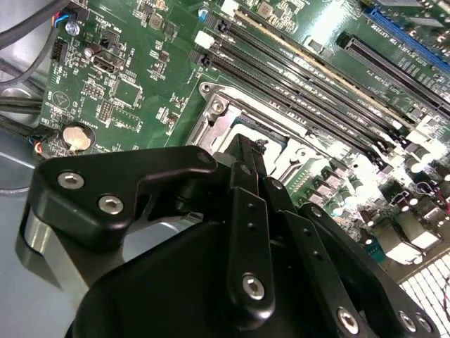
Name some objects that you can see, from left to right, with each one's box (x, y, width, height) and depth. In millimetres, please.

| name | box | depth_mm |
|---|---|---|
| black cable | [0, 0, 70, 50] | 128 |
| black cable | [0, 27, 58, 62] | 145 |
| black cable | [0, 58, 44, 39] | 199 |
| black cable | [0, 104, 41, 11] | 207 |
| black cable | [0, 96, 43, 10] | 207 |
| green motherboard | [41, 0, 409, 206] | 175 |
| black expansion slot | [189, 51, 184, 104] | 178 |
| black expansion slot | [205, 14, 195, 124] | 150 |
| black RAM slot | [221, 42, 169, 107] | 178 |
| black expansion slot | [337, 34, 113, 84] | 157 |
| blue connector slot | [364, 8, 86, 65] | 148 |

